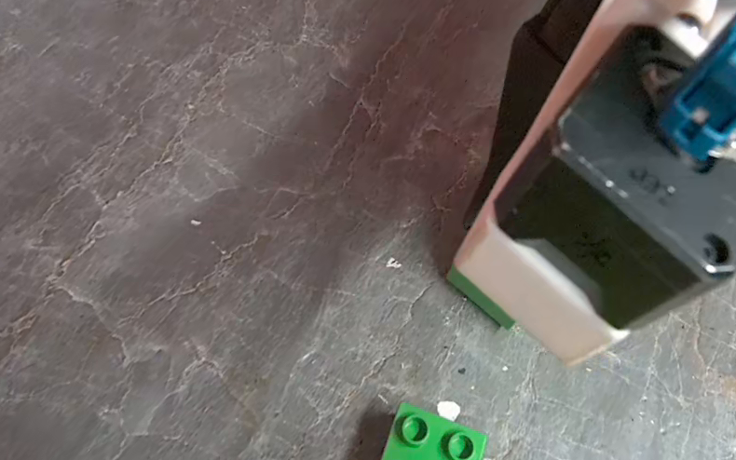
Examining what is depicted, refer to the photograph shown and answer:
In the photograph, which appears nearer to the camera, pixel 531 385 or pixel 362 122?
pixel 531 385

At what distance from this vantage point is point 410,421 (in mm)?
207

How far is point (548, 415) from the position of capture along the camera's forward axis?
0.759 ft

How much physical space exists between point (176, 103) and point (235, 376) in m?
0.119

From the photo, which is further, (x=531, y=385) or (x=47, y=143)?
(x=47, y=143)

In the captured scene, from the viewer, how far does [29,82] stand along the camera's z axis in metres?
0.286

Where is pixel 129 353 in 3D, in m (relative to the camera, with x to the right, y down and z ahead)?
(-0.083, 0.041, 0.237)

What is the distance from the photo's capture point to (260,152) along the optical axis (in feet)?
0.908

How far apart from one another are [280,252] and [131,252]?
55 mm

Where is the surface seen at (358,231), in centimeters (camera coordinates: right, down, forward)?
(-0.2, 0.1, 26.2)

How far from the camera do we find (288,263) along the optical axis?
0.834ft

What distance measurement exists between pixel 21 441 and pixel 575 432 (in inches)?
7.52

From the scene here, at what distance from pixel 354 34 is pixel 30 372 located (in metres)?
0.190

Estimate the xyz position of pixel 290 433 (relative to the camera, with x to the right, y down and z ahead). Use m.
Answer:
(-0.026, 0.067, 0.226)

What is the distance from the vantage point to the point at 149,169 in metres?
0.270

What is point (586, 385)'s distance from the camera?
0.237 metres

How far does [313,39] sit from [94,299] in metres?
0.145

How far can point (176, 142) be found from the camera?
0.277m

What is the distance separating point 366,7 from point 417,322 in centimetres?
15.7

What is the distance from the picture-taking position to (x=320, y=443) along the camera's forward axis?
22.5cm
